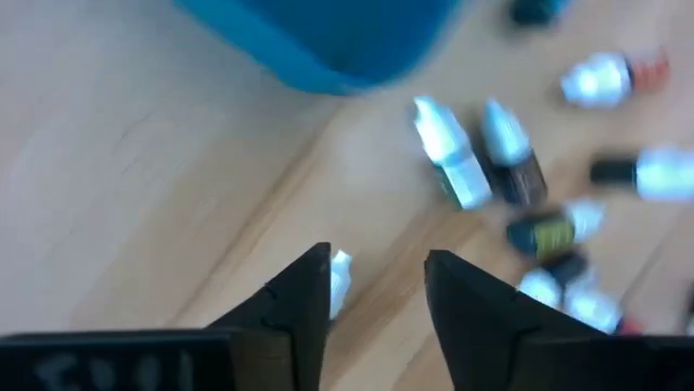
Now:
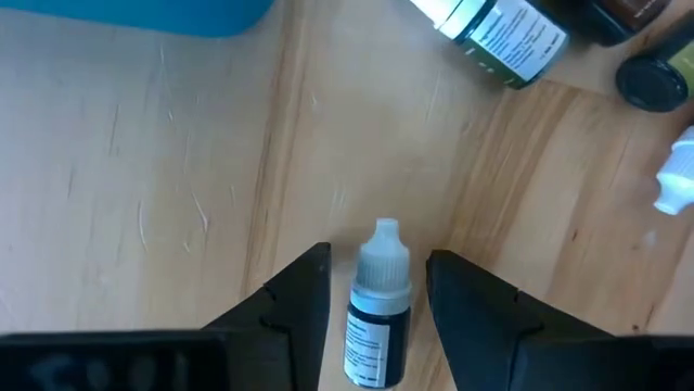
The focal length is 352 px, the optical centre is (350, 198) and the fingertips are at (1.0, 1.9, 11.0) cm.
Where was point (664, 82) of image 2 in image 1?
[528, 239]
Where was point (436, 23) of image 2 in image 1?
[425, 146]
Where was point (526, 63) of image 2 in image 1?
[465, 197]
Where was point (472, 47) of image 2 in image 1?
[441, 173]
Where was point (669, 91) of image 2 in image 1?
[529, 246]
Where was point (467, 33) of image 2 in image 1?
[442, 164]
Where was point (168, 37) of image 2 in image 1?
[260, 70]
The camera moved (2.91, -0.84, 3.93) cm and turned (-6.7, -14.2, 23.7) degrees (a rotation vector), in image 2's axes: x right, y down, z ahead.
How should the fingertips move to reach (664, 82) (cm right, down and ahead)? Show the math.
Same point in image 1: (528, 239)
Lens distortion: small, but the shift is too small to rely on once the turn is undone
Depth by eye ≈ 9.6 cm
Right of the camera = (x − centre x) × depth ÷ focal length = (664 − 350) × 9.6 ÷ 352 = 8.6 cm
Down from the camera = (y − centre y) × depth ÷ focal length = (82 − 198) × 9.6 ÷ 352 = -3.2 cm
From the fingertips = (right, down, depth) − fingertips = (8.6, -3.2, 9.6) − (1.0, 1.9, 11.0) = (7.6, -5.1, -1.4) cm
Is that point where the fingertips would close? no
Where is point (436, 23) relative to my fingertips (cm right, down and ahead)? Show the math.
Same point in image 1: (425, 146)
Lens distortion: small
Corrected for the turn = (425, 146) rotated by (6.7, 14.2, -23.7) degrees = (484, 50)
Disparity in x = 484 − 436 = 48 px
Pixels from centre = 484 − 350 = 134 px
Depth = (focal length × move right − pixels from centre × move ahead) ÷ disparity = (352 × 2.91 − 134 × 3.93) ÷ 48 = (1024.32 − 526.62) ÷ 48 = 497.7 ÷ 48 = 10.4 cm
Right of the camera = (x − centre x) × depth ÷ focal length = (436 − 350) × 10.4 ÷ 352 = 2.5 cm
Down from the camera = (y − centre y) × depth ÷ focal length = (23 − 198) × 10.4 ÷ 352 = -5.2 cm
From the fingertips = (right, down, depth) − fingertips = (2.5, -5.2, 10.4) − (1.0, 1.9, 11.0) = (1.5, -7.1, -0.6) cm
Is that point where the fingertips would close? no
